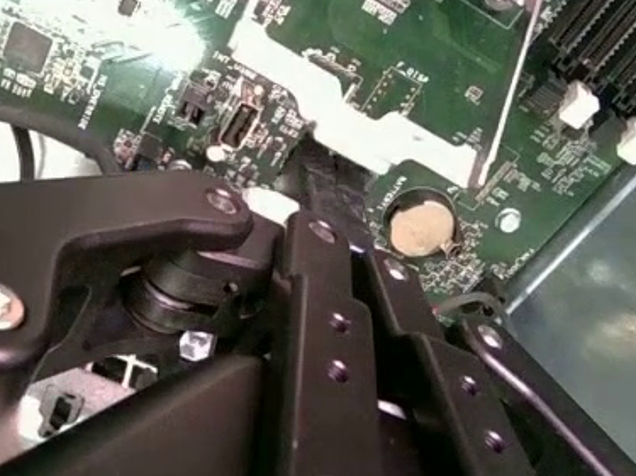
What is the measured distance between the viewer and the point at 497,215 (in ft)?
0.693

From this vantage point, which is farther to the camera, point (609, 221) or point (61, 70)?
point (609, 221)

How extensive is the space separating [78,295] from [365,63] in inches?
4.52

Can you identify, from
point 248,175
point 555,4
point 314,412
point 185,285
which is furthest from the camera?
point 248,175

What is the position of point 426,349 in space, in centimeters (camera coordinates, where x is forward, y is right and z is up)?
(10.1, 1.6, -1.7)

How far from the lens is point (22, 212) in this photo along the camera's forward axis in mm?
84

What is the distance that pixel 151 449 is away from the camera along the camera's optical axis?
0.067 m

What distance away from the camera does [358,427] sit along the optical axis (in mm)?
76

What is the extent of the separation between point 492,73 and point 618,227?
5.8 cm

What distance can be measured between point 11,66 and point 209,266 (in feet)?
0.357

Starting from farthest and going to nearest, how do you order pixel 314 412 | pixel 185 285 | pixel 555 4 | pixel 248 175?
pixel 248 175
pixel 555 4
pixel 185 285
pixel 314 412

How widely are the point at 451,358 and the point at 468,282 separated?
0.128m

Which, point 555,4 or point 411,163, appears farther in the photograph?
point 411,163

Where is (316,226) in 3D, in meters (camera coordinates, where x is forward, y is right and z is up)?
(0.123, 0.000, 0.002)

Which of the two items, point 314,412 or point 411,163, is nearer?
point 314,412

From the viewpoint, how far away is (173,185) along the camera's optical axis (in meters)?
0.109

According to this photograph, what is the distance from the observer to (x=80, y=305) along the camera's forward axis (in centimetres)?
9.5

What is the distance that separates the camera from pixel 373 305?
0.116 meters

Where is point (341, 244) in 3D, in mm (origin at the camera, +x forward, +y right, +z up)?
(120, 4, -1)

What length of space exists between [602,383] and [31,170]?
171 mm

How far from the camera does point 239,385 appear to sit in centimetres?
8.3

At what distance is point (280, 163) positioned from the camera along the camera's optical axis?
19.8cm

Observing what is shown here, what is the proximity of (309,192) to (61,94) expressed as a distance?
0.085 m
